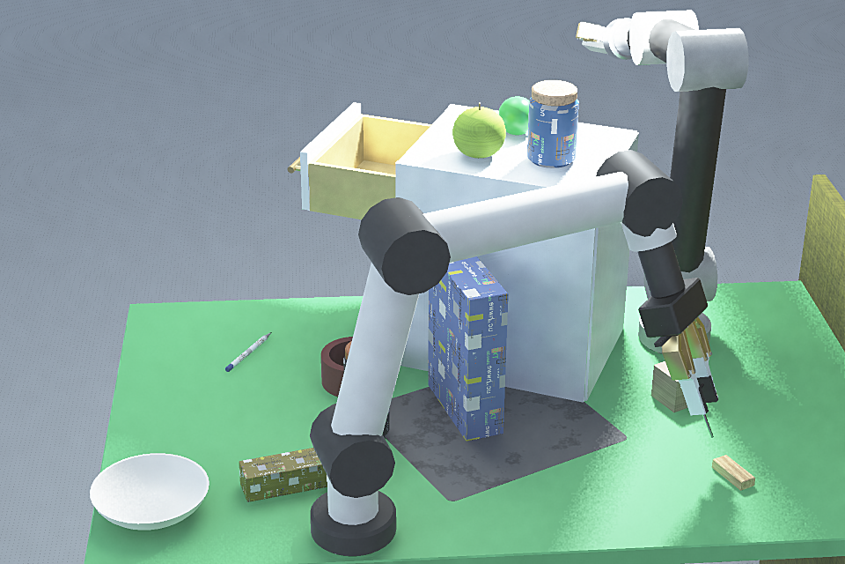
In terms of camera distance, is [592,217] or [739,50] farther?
[739,50]

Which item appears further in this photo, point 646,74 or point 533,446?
point 646,74

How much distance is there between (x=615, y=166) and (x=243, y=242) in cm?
229.7

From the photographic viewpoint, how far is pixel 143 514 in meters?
2.01

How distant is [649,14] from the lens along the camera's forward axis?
248.6 cm

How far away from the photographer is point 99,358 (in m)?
3.66

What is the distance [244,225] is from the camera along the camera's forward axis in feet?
14.04

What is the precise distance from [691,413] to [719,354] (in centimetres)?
31.9

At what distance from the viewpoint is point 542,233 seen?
1.90m

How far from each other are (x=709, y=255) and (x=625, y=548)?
56.5cm

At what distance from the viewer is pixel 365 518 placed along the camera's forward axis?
1.95m

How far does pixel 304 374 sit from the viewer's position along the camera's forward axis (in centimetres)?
232.5

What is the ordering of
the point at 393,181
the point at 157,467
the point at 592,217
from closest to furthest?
the point at 592,217, the point at 157,467, the point at 393,181

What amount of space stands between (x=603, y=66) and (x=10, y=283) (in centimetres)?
233.0

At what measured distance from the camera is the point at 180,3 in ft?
19.56

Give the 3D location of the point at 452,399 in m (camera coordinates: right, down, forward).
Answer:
(0.043, 0.168, 2.196)

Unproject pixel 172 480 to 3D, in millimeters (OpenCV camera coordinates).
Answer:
(-336, 267, 2067)
